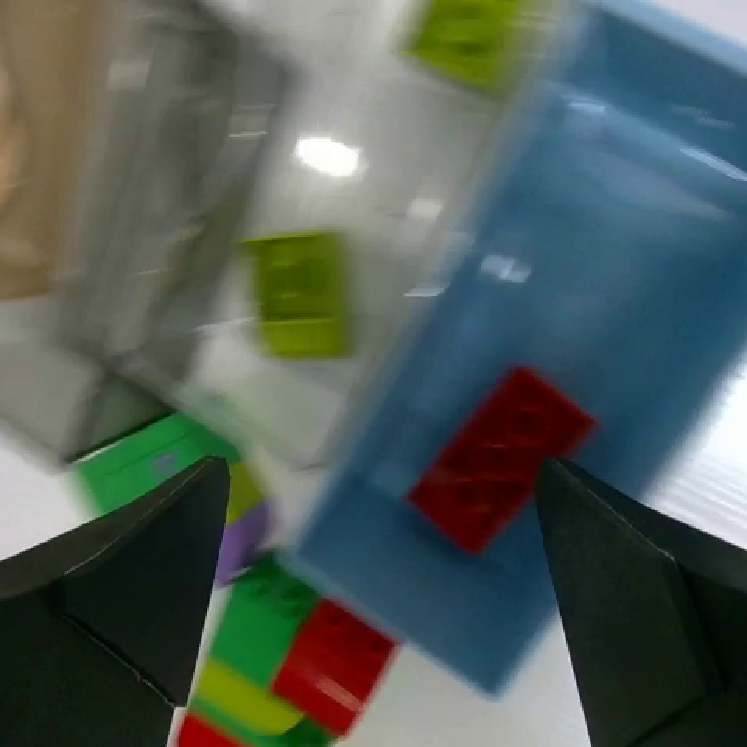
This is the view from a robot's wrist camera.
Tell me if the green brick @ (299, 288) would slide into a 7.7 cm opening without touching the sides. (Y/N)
Y
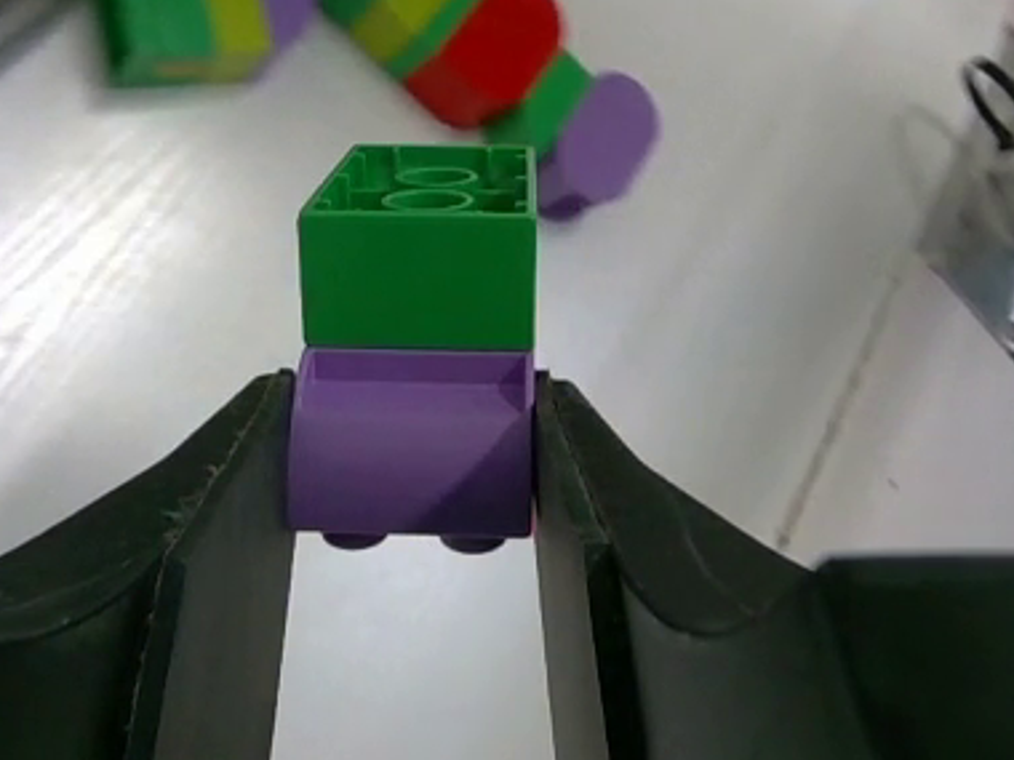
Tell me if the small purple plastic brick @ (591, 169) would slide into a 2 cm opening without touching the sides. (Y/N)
N
